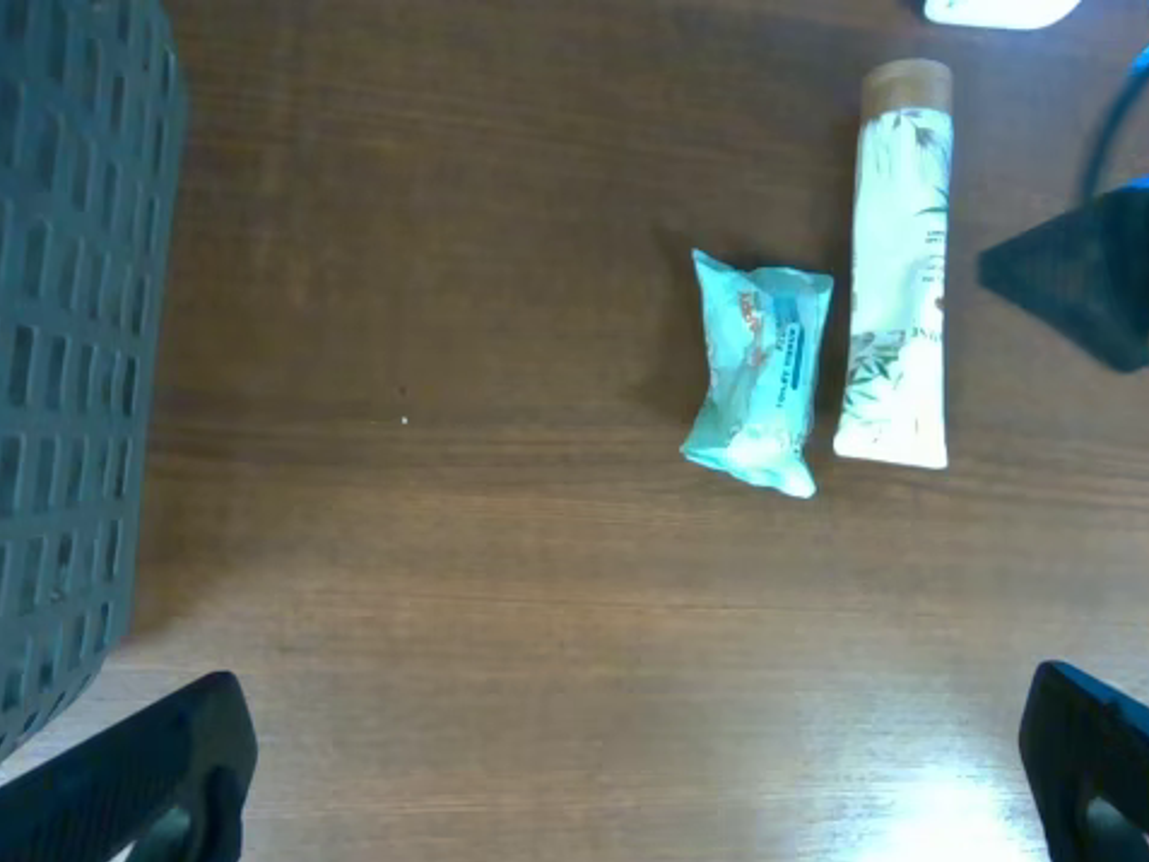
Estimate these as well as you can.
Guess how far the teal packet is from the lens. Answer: about 40.1 centimeters
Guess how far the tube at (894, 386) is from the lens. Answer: about 40.0 centimeters
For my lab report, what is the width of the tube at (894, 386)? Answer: about 4.5 centimeters
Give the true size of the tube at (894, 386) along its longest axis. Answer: about 22.2 centimeters
